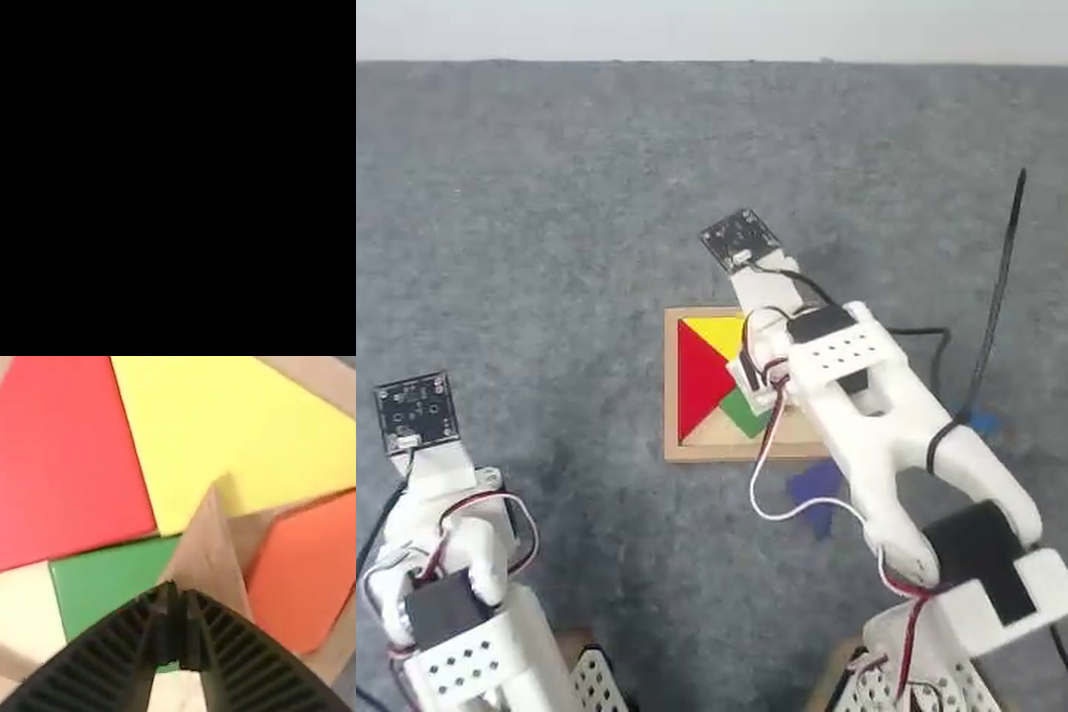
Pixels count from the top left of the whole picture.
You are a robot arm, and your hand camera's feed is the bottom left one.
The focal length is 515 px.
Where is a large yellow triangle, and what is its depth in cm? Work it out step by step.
Location: (220, 415)
Edges: (154, 513), (254, 357)
Apparent size = sqrt((254 - 154)^2 + (513 - 357)^2) = 185 px
Real size: about 4.5 cm
Depth = focal length * real size / apparent size = 515 * 4.5 / 185 = 12.5 cm
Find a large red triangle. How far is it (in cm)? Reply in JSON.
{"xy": [38, 472], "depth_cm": 12.4}
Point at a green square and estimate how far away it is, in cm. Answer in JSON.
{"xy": [107, 592], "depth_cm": 13.1}
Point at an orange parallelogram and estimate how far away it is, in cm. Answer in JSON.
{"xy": [323, 564], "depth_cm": 13.2}
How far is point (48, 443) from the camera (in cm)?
12.3
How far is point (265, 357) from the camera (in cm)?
12.2
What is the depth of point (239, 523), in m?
0.131
